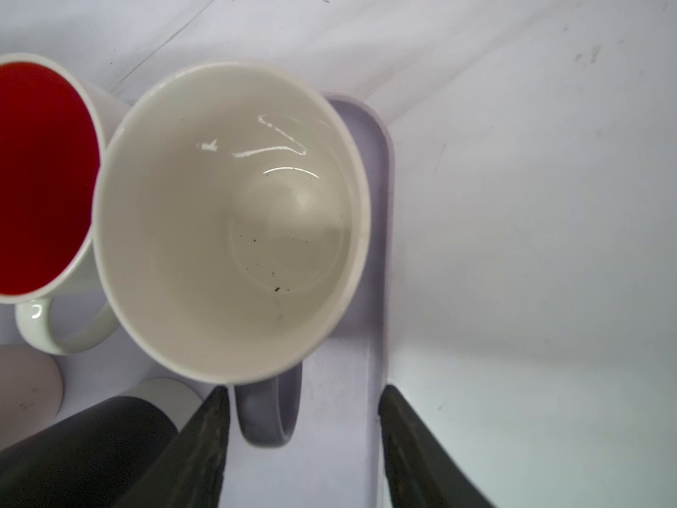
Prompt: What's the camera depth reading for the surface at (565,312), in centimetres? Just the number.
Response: 16.1

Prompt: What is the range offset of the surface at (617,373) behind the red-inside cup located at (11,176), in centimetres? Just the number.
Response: 4.9

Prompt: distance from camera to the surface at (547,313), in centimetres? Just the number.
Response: 16.1

